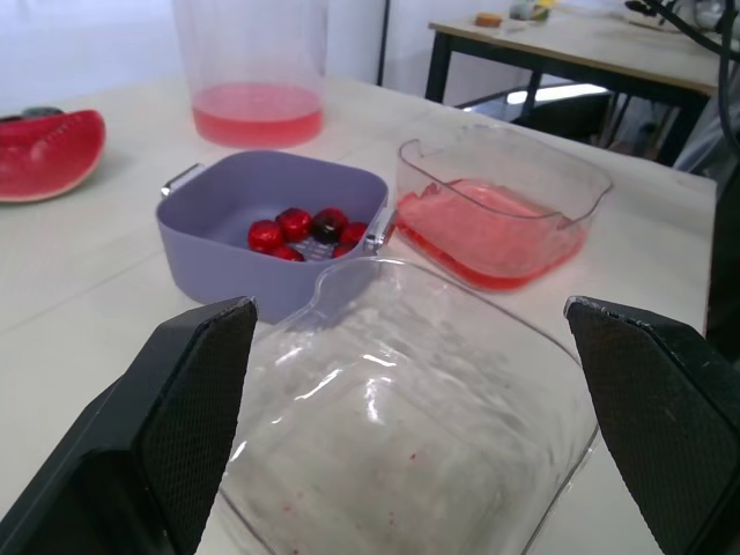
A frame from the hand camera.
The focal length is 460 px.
Q1. Using the wrist camera's axes, express the position of the pinched cherry near 330,222 relative to the red cherry near 294,220 as left/right, up/down and forward/back distances.
(A) right: 2.9 cm, then down: 0.2 cm, then forward: 0.1 cm (B) left: 2.9 cm, then down: 0.2 cm, then forward: 0.1 cm
A1. A

Q2. Is the red cherry near 294,220 narrow enough relative to a 5.5 cm gripper opening?
(A) No (B) Yes
A2. B

Q3. is the pinched cherry near 330,222 more than 6 cm across
(A) No (B) Yes
A3. A

